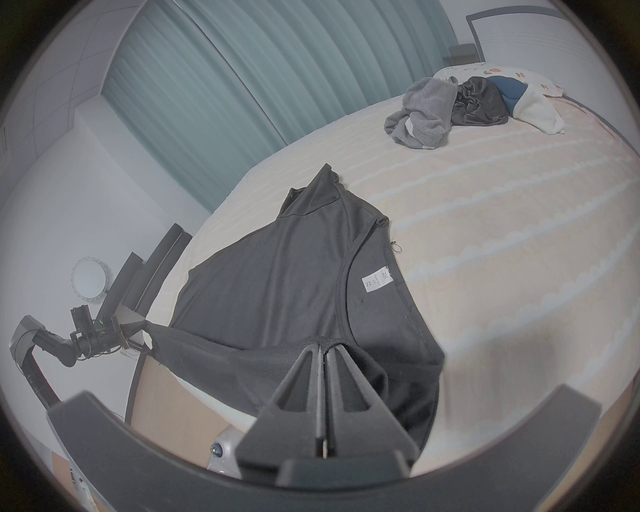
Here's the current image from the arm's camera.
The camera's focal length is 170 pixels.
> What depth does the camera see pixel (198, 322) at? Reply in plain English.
About 299 mm.
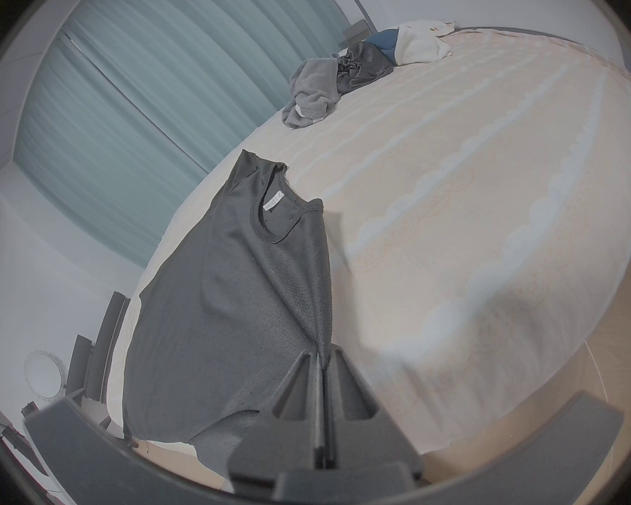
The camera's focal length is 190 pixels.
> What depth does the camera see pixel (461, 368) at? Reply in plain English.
About 64 mm.
